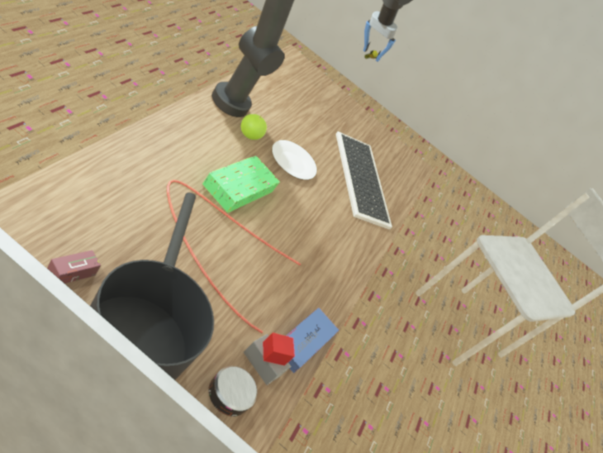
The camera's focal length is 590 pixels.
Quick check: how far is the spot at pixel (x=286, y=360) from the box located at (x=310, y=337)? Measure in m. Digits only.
0.13
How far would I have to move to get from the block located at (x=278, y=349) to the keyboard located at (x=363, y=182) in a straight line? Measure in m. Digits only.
0.79
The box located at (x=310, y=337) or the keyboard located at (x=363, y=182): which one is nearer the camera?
box
